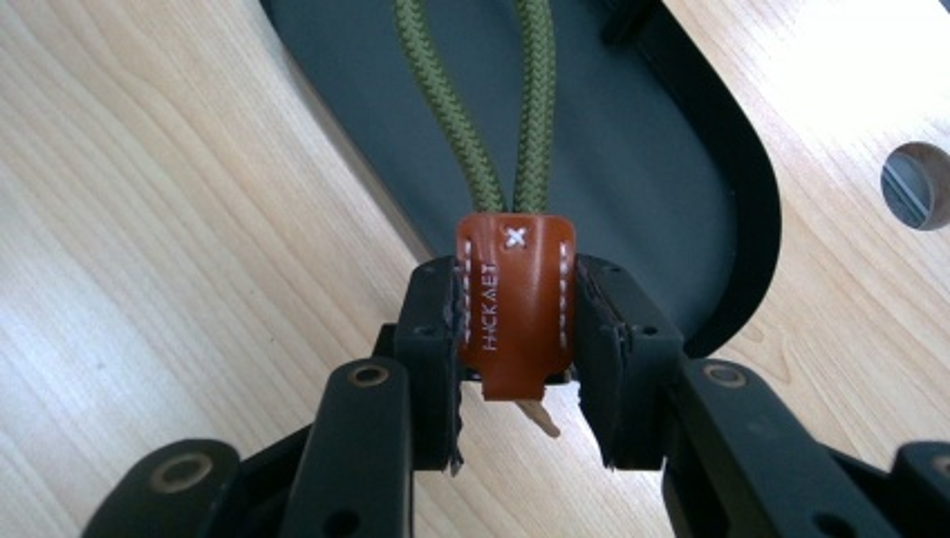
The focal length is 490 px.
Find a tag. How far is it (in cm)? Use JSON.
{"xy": [511, 245], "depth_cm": 8.2}
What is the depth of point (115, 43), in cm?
22.5
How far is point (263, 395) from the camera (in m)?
0.218
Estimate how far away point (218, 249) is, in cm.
22.2
